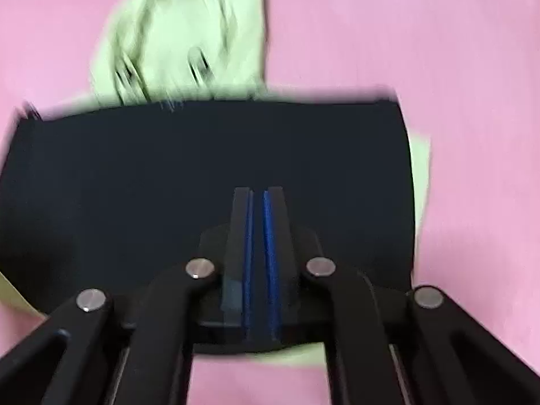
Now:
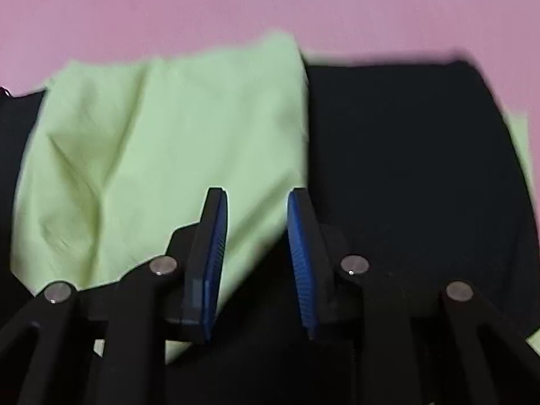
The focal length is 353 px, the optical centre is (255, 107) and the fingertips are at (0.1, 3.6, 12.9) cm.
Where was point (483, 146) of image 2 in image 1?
[386, 170]
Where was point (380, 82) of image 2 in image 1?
[316, 116]
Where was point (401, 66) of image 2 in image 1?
[336, 104]
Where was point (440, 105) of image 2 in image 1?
[359, 137]
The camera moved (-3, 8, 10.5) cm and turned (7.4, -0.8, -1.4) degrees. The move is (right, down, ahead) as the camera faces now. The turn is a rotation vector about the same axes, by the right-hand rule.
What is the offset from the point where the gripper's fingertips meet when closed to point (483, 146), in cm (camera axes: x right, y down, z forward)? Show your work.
In image 1: (386, 170)
Lens distortion: too large to triangulate
Depth by eye ≈ 21.5 cm
Right of the camera ≈ 16.4 cm
Down from the camera ≈ 2.9 cm
From the fingertips = (right, down, depth) - fingertips = (16.4, 2.9, 21.5) - (0.1, 3.6, 12.9) = (16.3, -0.7, 8.6) cm
Between the fingers? no
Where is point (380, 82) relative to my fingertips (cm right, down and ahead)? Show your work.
In image 1: (316, 116)
Lens distortion: small
With the camera's turn undone = (316, 116) rotated by (-7.4, 0.8, 1.4) degrees = (321, 164)
Shift in y = 164 - 82 = 82 px
Pixels from centre = 164 - 107 = 57 px
Depth = (focal length · move down - pixels from centre · move ahead) / shift = (353 · 8 - 57 · 10.5) / 82 = (2824 - 598.5) / 82 = 2225.5 / 82 = 27.1 cm
Right of the camera ≈ 10.0 cm
Down from the camera ≈ -2.0 cm
From the fingertips = (right, down, depth) - fingertips = (10.0, -2.0, 27.1) - (0.1, 3.6, 12.9) = (9.9, -5.6, 14.2) cm
Between the fingers? no
